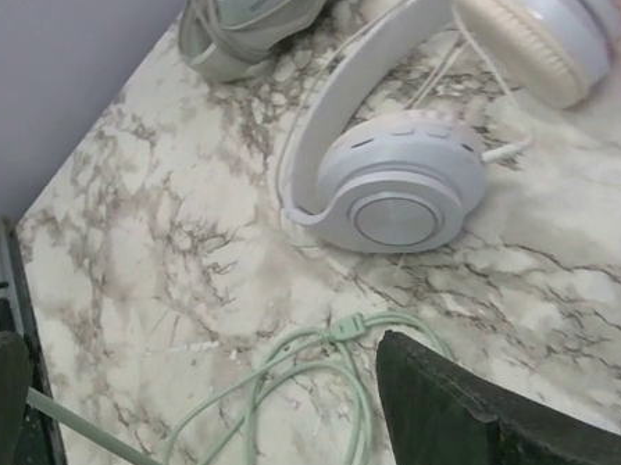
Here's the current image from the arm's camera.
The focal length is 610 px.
> Left/right offset of the ear cup at (510, 34) with respect to the end effector?
1. 14.3 cm to the left 2. 14.3 cm to the right
2
> Tell me the along-axis distance from the gripper's tips to the ear cup at (510, 34).
1. 18.7 cm 2. 13.3 cm 3. 26.2 cm
1
